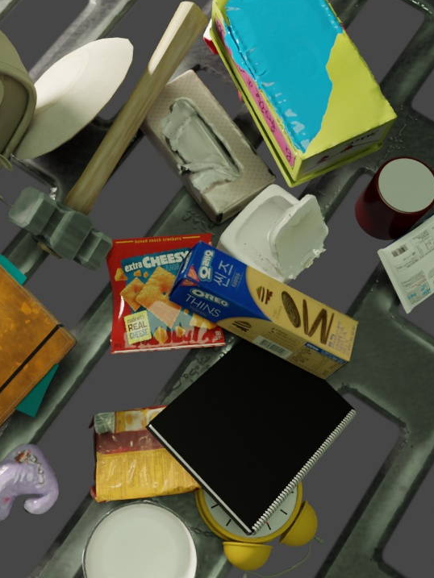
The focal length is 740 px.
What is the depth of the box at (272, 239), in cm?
83.5
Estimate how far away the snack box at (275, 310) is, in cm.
82.0
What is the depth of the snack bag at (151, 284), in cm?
85.5
